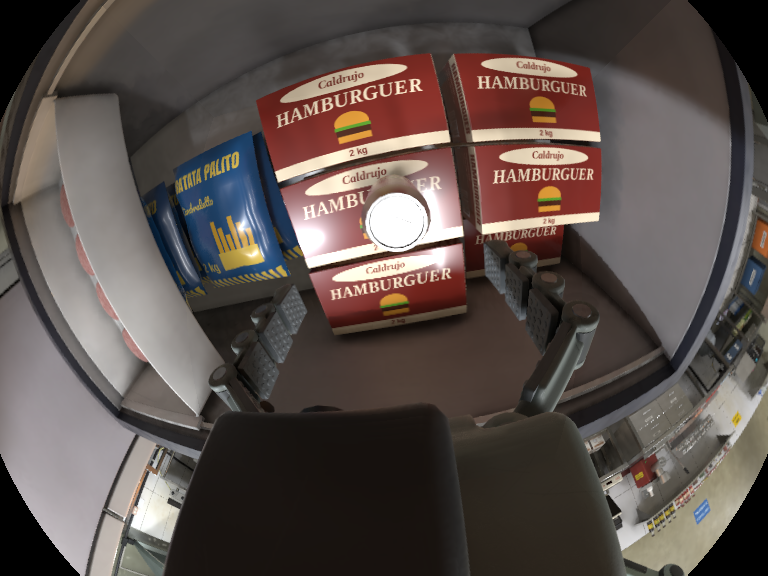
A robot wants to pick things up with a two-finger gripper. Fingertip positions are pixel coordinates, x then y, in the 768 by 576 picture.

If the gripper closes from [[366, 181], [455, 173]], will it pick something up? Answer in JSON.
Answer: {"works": false, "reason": "slips"}

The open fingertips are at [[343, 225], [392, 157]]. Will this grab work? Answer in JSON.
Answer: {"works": false, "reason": "slips"}

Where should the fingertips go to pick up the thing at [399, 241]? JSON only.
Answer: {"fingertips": [[352, 218], [438, 206]]}

